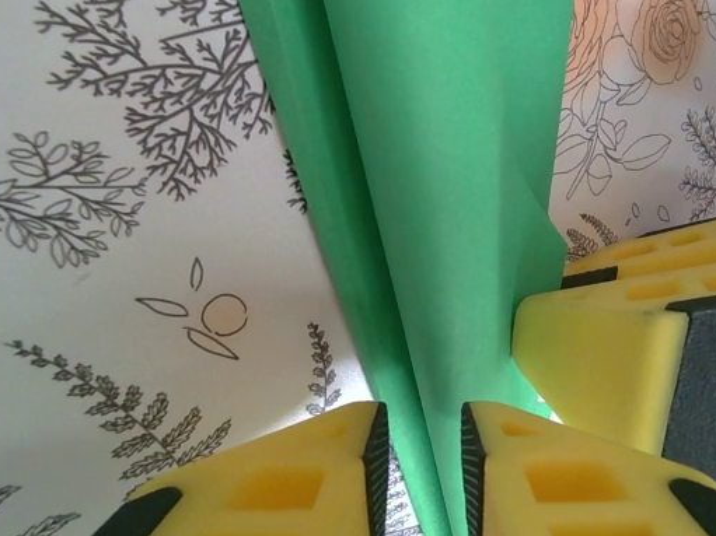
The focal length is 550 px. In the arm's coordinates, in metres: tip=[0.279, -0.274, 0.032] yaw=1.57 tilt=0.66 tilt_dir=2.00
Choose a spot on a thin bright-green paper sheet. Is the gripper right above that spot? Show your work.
Thin bright-green paper sheet: pixel (408, 31)
Going straight down, the gripper lands at: (380, 389)
Error right in the picture: about -0.003 m
Error up in the picture: about 0.064 m
Picture right, in the arm's axes = (cos(yaw), sin(yaw)) = (cos(1.57), sin(1.57)) = (0.001, 1.000)
Picture up, in the arm's axes = (-sin(yaw), cos(yaw)) = (-1.000, 0.001)
Move = error right * picture right + error up * picture up = -0.003 * (0.001, 1.000) + 0.064 * (-1.000, 0.001) = (-0.064, -0.003) m
New position = tip + move = (0.279, -0.274) + (-0.064, -0.003) = (0.215, -0.277) m
Distance to move = sqrt((-0.064)^2 + (-0.003)^2) = 0.064 m
Lined up (within 0.02 m)? 0.064 >= 0.02, so no
